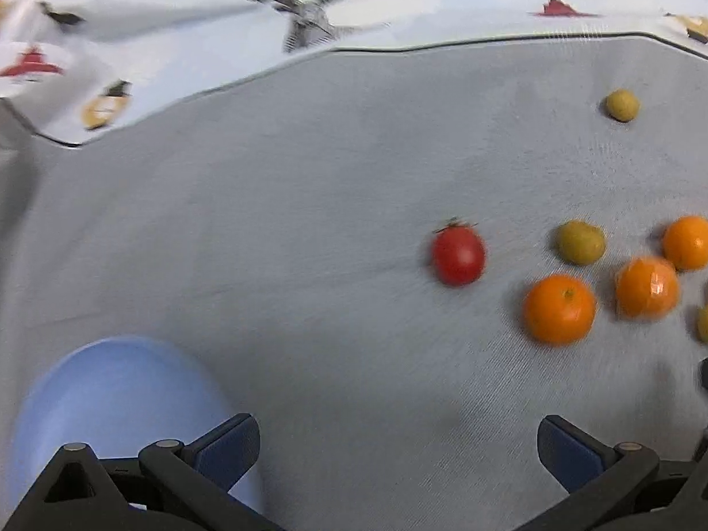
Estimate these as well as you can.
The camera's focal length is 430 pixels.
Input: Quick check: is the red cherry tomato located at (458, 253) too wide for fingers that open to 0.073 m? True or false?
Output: False
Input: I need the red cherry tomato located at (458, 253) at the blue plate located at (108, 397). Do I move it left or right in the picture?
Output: Left
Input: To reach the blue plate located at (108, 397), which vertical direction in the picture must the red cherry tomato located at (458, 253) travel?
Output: Down
